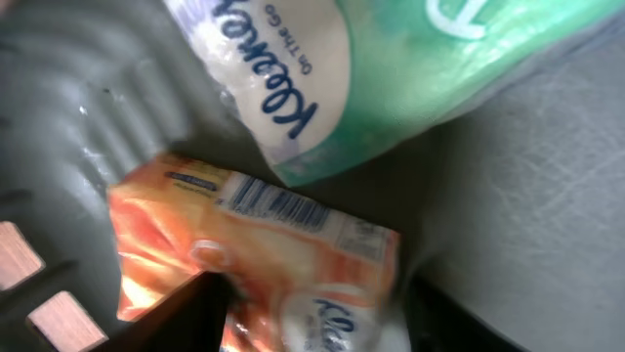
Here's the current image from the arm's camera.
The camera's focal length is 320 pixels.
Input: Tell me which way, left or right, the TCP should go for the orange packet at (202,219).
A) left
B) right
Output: A
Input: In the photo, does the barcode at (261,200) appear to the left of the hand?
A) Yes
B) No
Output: A
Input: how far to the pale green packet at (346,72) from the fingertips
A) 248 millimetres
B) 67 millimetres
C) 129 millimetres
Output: B
